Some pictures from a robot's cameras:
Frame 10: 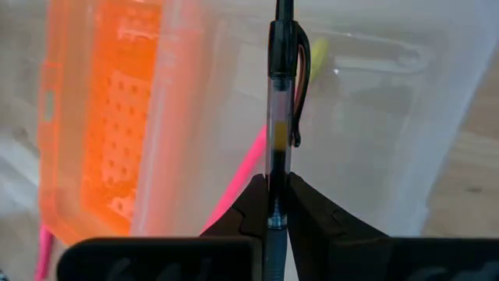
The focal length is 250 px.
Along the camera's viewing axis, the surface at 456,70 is 10 centimetres out.
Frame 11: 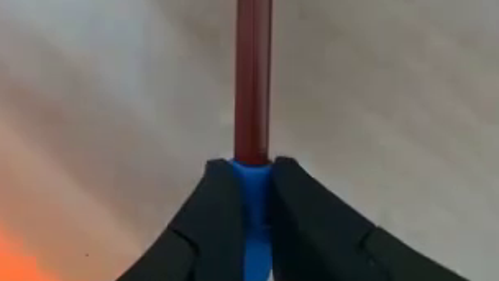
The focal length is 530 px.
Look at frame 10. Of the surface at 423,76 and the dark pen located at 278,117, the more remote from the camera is the surface at 423,76.
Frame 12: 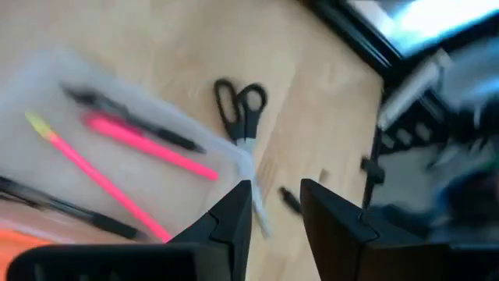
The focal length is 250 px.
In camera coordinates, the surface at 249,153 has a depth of 30 centimetres.
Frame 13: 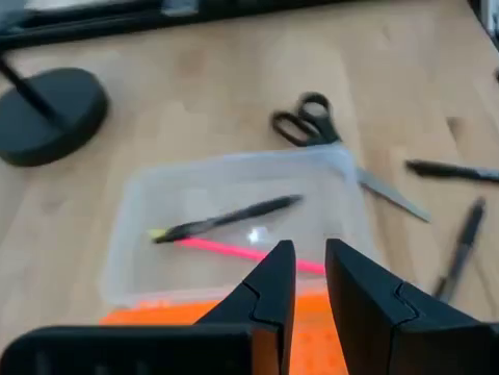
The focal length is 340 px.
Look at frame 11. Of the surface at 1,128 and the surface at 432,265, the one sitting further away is the surface at 1,128.
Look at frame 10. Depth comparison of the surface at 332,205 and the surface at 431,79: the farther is the surface at 431,79.
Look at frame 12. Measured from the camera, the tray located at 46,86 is 22 centimetres away.
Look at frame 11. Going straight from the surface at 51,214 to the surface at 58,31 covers 5 centimetres.
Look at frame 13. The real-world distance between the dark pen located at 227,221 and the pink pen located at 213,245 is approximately 3 centimetres.
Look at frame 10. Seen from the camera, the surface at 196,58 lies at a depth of 17 centimetres.
